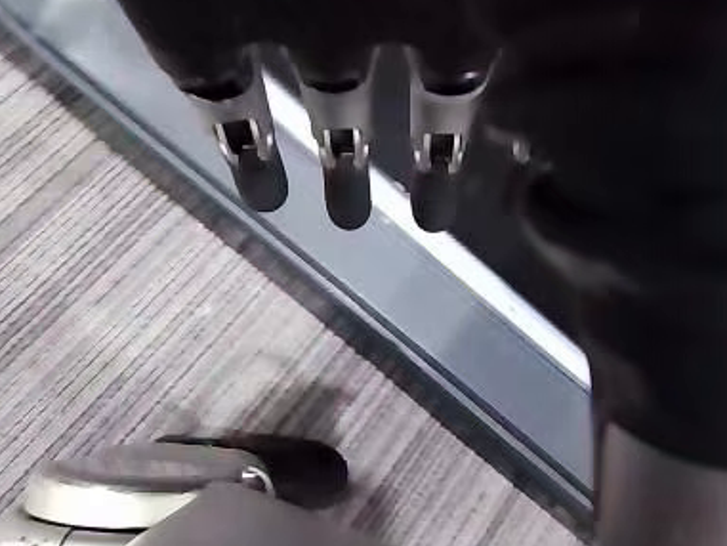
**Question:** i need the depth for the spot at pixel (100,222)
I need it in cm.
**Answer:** It's about 57.7 cm away.

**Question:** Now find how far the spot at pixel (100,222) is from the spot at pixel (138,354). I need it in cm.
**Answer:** Roughly 13.1 cm.

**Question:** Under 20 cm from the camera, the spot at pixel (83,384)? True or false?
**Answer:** False

